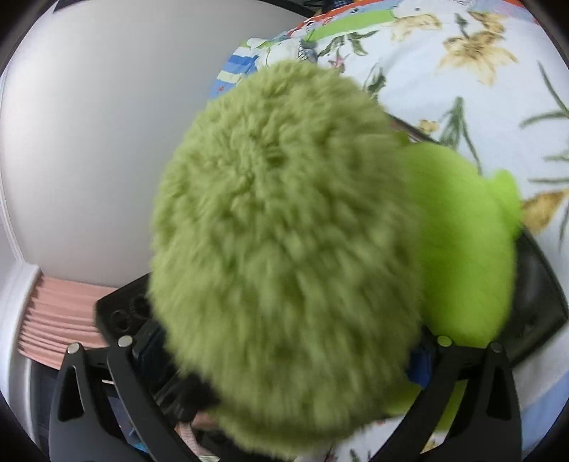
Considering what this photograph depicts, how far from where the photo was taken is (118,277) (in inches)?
54.44

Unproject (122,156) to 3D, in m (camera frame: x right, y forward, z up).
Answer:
(-0.958, 0.960, 0.451)

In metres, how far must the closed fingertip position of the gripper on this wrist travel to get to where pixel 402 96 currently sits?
0.299

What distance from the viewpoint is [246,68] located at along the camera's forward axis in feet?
2.537

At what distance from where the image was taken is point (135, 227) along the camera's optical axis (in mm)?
1239

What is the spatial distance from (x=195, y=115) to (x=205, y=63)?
31.7 centimetres

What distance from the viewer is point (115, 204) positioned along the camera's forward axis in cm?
108.9

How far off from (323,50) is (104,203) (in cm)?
145.2

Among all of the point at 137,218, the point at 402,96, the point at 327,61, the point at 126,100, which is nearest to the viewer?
the point at 402,96

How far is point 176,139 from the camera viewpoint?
1052 mm

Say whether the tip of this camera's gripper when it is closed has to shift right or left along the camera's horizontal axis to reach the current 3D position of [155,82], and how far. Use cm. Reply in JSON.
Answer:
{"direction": "left", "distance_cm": 70.9}

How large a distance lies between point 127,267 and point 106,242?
0.900ft

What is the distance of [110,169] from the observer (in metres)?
0.960

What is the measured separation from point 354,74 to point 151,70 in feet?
3.702

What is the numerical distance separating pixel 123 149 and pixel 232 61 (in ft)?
2.562

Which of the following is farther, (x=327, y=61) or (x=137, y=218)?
(x=137, y=218)

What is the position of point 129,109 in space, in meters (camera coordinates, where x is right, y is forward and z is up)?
(-0.868, 0.831, 0.685)

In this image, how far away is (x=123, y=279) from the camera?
141.3 cm

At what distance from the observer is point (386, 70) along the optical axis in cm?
24.7

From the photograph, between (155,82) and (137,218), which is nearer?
(155,82)

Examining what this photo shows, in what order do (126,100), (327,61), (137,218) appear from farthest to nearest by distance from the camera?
(137,218) → (126,100) → (327,61)

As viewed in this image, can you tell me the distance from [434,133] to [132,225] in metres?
1.591

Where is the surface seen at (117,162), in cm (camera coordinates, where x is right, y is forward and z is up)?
(-100.2, 96.2, 42.0)

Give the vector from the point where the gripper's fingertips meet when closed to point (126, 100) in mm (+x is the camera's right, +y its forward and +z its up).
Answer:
(-882, 661, 771)

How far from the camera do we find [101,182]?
0.968m
